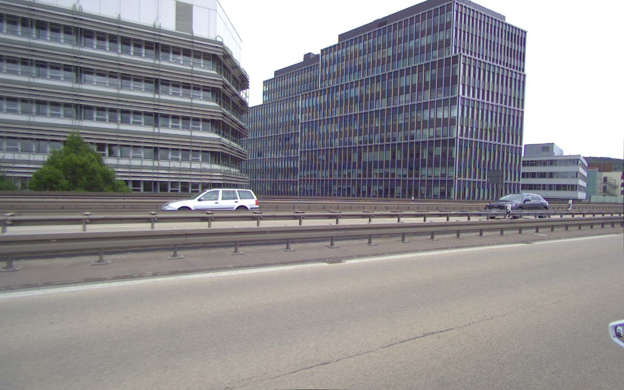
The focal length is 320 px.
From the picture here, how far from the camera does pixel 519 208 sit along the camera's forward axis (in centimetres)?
1549

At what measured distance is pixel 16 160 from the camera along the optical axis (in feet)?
116

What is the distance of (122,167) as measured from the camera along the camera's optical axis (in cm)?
3949

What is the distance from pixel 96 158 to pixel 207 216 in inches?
909

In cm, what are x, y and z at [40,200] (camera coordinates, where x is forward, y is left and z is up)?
(1674, 1432, -17)

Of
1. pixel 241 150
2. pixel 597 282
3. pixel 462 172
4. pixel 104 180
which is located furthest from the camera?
pixel 462 172

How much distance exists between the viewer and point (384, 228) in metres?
9.22

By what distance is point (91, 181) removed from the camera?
79.9 feet

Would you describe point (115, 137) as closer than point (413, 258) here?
No

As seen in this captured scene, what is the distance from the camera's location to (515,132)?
255ft

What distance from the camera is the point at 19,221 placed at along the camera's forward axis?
677 centimetres

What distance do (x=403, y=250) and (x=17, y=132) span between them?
148ft

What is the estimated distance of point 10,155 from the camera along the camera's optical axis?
119 ft

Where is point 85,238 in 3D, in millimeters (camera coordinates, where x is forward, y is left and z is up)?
(5866, 4189, -731)

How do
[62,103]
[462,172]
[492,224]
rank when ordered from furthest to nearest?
[462,172] > [62,103] > [492,224]

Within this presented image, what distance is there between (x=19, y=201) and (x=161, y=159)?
27.3m

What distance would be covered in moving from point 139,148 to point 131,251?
4005 centimetres

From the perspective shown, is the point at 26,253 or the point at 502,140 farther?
the point at 502,140

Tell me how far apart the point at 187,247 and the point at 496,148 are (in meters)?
82.3

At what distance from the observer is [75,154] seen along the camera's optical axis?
24.6m

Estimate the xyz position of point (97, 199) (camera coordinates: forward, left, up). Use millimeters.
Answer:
(17914, 12137, -105)

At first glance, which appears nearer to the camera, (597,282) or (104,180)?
(597,282)

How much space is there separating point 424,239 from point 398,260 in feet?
10.5
